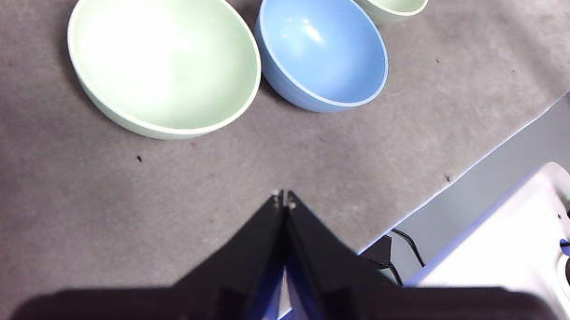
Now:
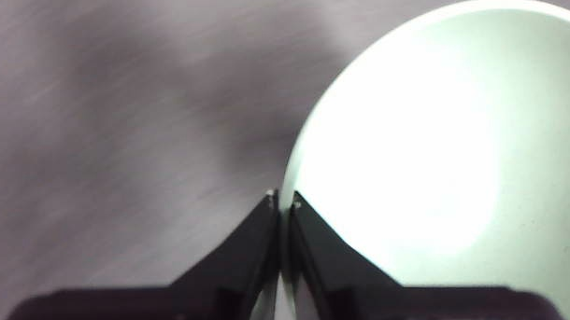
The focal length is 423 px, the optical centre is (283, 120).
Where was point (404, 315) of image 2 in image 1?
on the gripper
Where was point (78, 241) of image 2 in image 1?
[44, 42]
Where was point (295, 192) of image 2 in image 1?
on the gripper
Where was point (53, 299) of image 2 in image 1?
on the gripper
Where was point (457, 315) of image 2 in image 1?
on the gripper
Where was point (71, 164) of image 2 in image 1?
out of view
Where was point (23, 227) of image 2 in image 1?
out of view
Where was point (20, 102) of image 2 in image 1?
out of view
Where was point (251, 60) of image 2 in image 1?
out of view
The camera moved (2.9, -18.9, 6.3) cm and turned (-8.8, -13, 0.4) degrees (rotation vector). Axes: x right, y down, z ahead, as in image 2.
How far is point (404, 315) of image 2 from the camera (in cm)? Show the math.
Same point in image 1: it moves with the camera, so can't triangulate
Estimated depth ≈ 5.3 cm
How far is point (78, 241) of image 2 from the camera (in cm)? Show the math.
Same point in image 1: (44, 42)
Lens distortion: small
With the camera's turn undone = (44, 42) rotated by (8.8, 13, -0.4) degrees = (151, -16)
Shift in y = -16 - 241 = -257 px
Pixels from centre = -16 - 120 = -136 px
Depth = (focal length · move down - pixels from centre · move ahead) / shift = (423 · (-18.9) - (-136) · 6.3) / (-257) = (-7994.7 - (-856.8)) / (-257) = -7137.9 / (-257) = 27.8 cm
